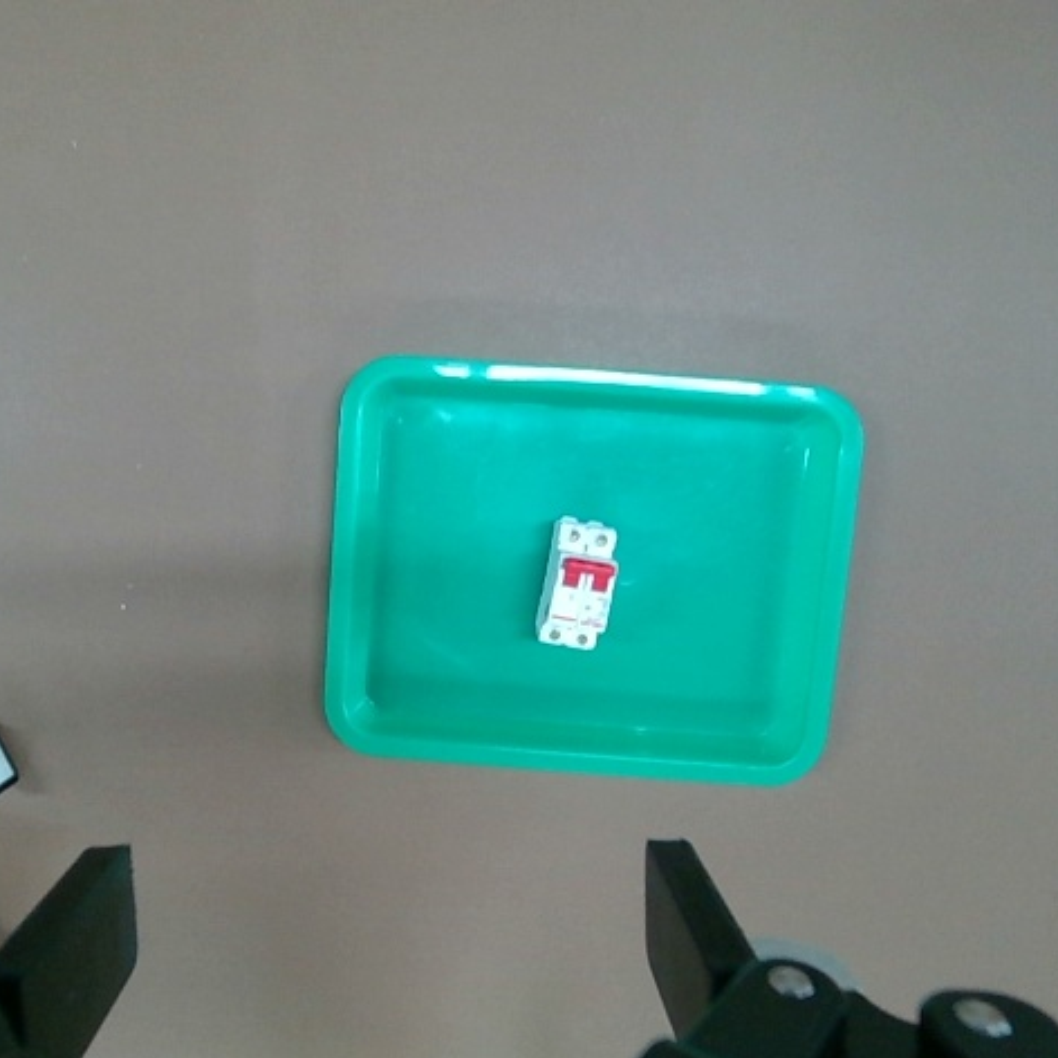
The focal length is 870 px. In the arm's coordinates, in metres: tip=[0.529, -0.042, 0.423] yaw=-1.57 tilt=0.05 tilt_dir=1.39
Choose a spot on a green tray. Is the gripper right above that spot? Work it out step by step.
Green tray: pixel (397, 561)
Where the gripper would land: (457, 561)
Error right in the picture ≈ -0.041 m
Error up in the picture ≈ 0.000 m
Picture right, in the arm's axes = (cos(yaw), sin(yaw)) = (cos(-1.57), sin(-1.57)) = (0.001, -1.000)
Picture up, in the arm's axes = (-sin(yaw), cos(yaw)) = (1.000, 0.001)
Move = error right × picture right + error up × picture up = -0.041 × (0.001, -1.000) + 0.000 × (1.000, 0.001) = (0.000, 0.041) m
Goal = tip + move = (0.529, -0.042) + (0.000, 0.041) = (0.529, -0.001) m
Length of the move = √(0.000² + 0.041²) = 0.041 m
Lined up (within 0.02 m)? 0.041 ≥ 0.02, so no
